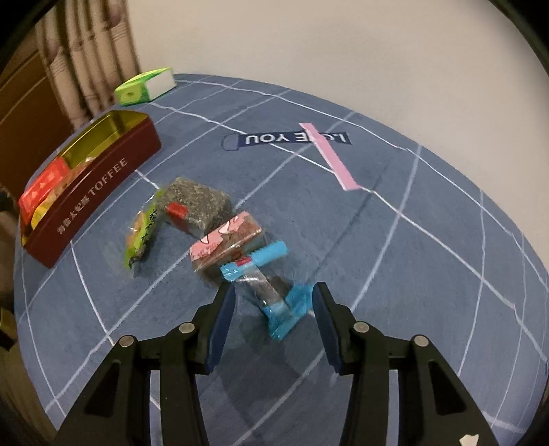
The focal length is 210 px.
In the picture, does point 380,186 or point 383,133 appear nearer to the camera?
point 380,186

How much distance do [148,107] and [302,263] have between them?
0.446 metres

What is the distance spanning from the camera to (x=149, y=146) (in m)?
0.226

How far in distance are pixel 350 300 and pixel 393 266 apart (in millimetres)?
50

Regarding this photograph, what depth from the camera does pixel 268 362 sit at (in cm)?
11.9

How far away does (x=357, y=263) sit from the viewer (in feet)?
0.509

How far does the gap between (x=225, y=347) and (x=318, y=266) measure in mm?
89

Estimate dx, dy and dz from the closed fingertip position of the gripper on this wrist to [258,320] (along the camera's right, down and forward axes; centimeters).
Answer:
(-1.2, 2.2, 0.5)

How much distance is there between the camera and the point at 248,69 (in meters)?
0.355

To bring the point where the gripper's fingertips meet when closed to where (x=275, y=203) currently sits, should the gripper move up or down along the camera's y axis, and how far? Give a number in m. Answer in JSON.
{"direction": "up", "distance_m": 0.063}

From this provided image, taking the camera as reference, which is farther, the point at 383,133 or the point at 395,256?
the point at 383,133

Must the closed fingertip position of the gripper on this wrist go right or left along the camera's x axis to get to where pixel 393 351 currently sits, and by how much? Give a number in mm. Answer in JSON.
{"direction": "right", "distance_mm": 46}

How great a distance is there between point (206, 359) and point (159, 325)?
9.2cm

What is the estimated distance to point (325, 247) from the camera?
0.535ft

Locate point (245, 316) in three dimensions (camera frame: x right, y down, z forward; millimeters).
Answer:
(-19, 56, 135)

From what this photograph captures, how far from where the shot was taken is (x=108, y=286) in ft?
0.464

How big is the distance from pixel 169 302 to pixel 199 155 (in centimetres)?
16.9

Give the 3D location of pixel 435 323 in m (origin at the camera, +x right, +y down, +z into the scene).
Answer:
(0.133, 0.074, 0.124)

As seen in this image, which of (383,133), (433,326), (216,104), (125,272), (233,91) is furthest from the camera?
(233,91)

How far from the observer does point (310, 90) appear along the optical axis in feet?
1.044

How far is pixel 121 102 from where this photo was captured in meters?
0.361

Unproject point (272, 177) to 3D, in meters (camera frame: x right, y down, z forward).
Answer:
(-0.001, -0.055, 0.204)

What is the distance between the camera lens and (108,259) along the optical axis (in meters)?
0.155

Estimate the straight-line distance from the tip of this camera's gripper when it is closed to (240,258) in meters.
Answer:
0.031

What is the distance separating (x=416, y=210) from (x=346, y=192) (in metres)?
0.080

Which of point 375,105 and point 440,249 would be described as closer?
point 440,249

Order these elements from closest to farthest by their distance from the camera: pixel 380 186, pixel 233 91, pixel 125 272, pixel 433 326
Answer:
1. pixel 433 326
2. pixel 125 272
3. pixel 380 186
4. pixel 233 91
